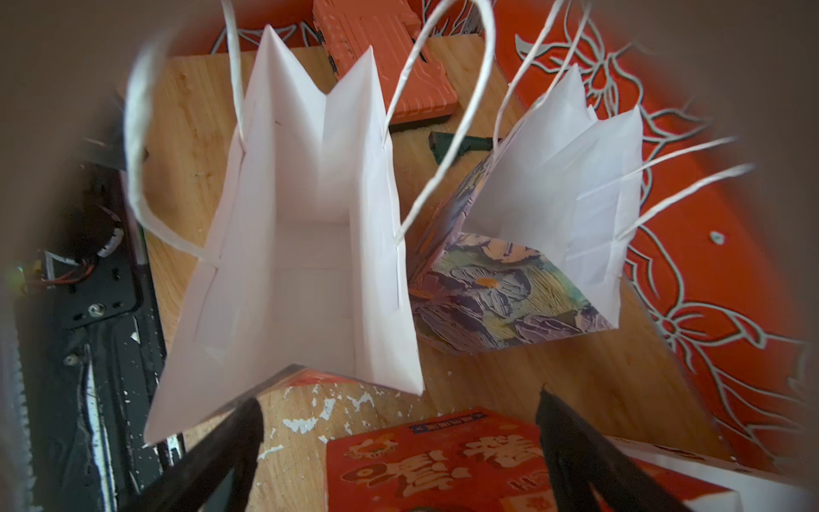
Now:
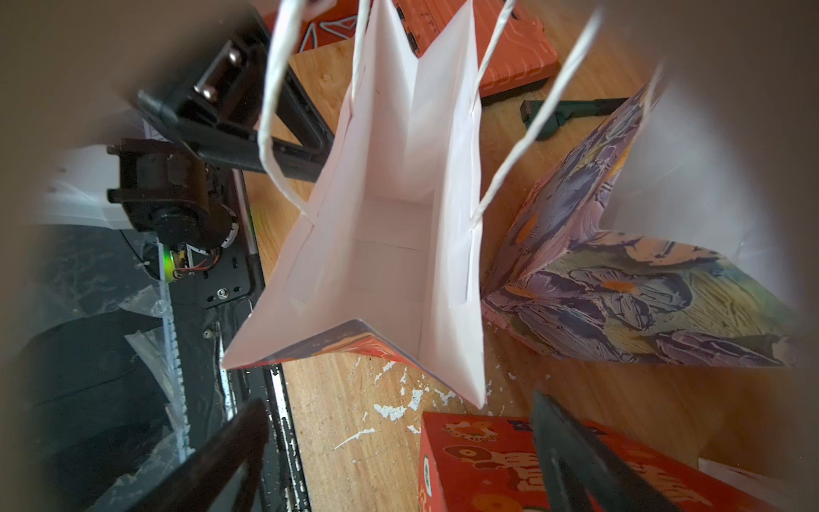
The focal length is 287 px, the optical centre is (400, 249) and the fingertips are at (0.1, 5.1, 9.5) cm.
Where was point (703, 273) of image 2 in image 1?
[534, 267]
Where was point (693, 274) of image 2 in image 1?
[529, 269]
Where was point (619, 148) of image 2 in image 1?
[483, 174]
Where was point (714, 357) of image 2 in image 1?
[548, 333]
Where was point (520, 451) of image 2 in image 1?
[414, 454]
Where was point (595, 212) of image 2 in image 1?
[461, 220]
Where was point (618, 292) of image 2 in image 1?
[488, 288]
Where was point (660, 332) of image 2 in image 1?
[517, 318]
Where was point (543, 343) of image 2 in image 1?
[443, 341]
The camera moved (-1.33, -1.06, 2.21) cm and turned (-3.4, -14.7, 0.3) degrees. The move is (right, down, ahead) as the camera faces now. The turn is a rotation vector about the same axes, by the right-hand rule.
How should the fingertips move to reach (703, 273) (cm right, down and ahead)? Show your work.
In image 1: (534, 267)
Lens distortion: small
With the camera's turn undone = (534, 267) rotated by (3.4, 14.7, -0.3) degrees = (638, 250)
Shift in x = 638 − 703 = -65 px
Pixels from centre = 638 − 400 = 238 px
Depth = (focal length × move right − pixels from centre × move ahead) ÷ shift = (287 × (-1.33) − 238 × 2.21) ÷ (-65) = (-381.71 − 525.98) ÷ (-65) = -907.69 ÷ (-65) = 14.0 cm
Right of the camera = (x − centre x) × depth ÷ focal length = (703 − 400) × 14.0 ÷ 287 = 14.8 cm
Down from the camera = (y − centre y) × depth ÷ focal length = (273 − 249) × 14.0 ÷ 287 = 1.2 cm
Offset = (right, down, depth) − fingertips = (14.8, 1.2, 14.0) − (0.1, 5.1, 9.5) = (14.7, -3.9, 4.5) cm
Between the fingers? no
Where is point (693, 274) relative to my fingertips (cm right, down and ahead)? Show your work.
In image 1: (529, 269)
Lens distortion: small
With the camera's turn undone = (529, 269) rotated by (3.4, 14.7, -0.3) degrees = (631, 253)
Shift in x = 631 − 693 = -62 px
Pixels from centre = 631 − 400 = 231 px
Depth = (focal length × move right − pixels from centre × move ahead) ÷ shift = (287 × (-1.33) − 231 × 2.21) ÷ (-62) = (-381.71 − 510.51) ÷ (-62) = -892.22 ÷ (-62) = 14.4 cm
Right of the camera = (x − centre x) × depth ÷ focal length = (693 − 400) × 14.4 ÷ 287 = 14.7 cm
Down from the camera = (y − centre y) × depth ÷ focal length = (274 − 249) × 14.4 ÷ 287 = 1.3 cm
Offset = (right, down, depth) − fingertips = (14.7, 1.3, 14.4) − (0.1, 5.1, 9.5) = (14.6, -3.8, 4.9) cm
Between the fingers? no
